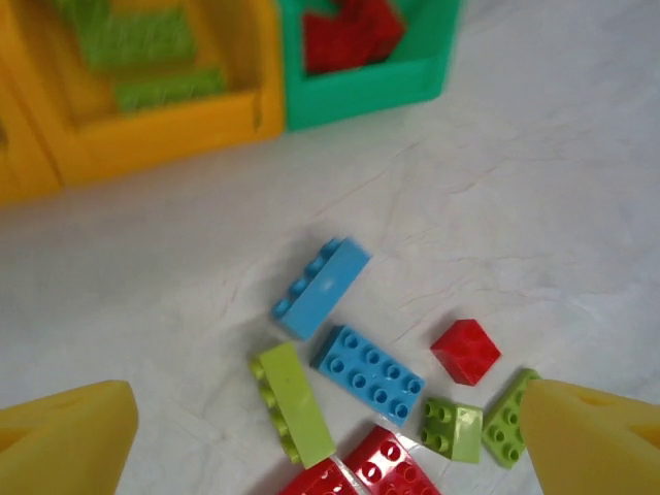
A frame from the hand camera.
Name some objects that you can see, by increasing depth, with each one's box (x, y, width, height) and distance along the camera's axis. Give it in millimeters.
1. green toy brick: [251, 342, 84, 126], 212 mm
2. blue toy brick: [271, 238, 99, 102], 227 mm
3. red toy brick: [344, 426, 97, 69], 232 mm
4. yellow plastic bin: [0, 0, 285, 185], 233 mm
5. green toy brick: [116, 69, 109, 43], 236 mm
6. green toy brick: [421, 398, 62, 65], 237 mm
7. blue toy brick: [311, 326, 114, 100], 239 mm
8. green toy brick: [78, 8, 119, 63], 240 mm
9. red toy brick: [431, 320, 70, 66], 263 mm
10. green plastic bin: [278, 0, 183, 130], 264 mm
11. red toy brick: [303, 12, 71, 61], 268 mm
12. green toy brick: [483, 368, 57, 100], 270 mm
13. red toy brick: [338, 0, 67, 62], 276 mm

